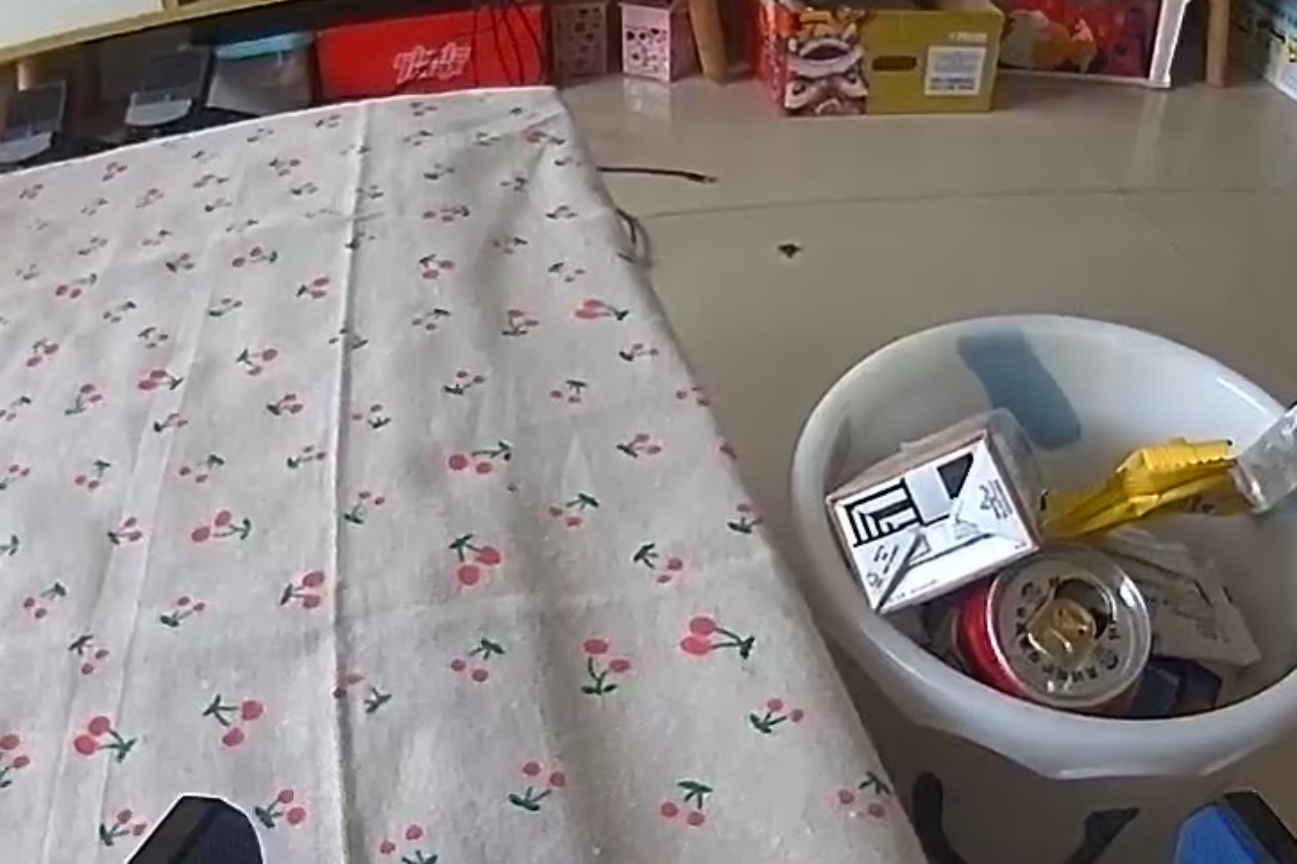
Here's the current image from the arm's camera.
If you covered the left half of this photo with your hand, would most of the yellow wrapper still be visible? yes
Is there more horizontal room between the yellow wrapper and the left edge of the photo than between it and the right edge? yes
